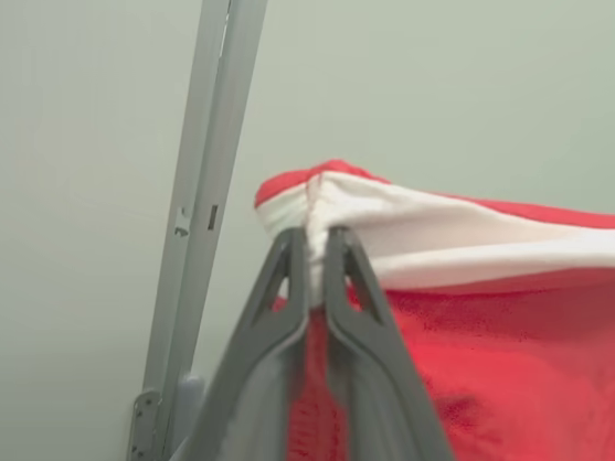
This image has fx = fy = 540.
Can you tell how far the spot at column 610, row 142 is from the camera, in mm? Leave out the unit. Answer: 1088
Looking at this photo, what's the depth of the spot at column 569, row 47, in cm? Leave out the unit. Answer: 90
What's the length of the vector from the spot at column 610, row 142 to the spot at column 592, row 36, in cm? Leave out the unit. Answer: 26
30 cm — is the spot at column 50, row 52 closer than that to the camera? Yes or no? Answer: no
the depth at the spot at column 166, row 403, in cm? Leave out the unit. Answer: 77
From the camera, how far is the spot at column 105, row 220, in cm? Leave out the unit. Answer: 60
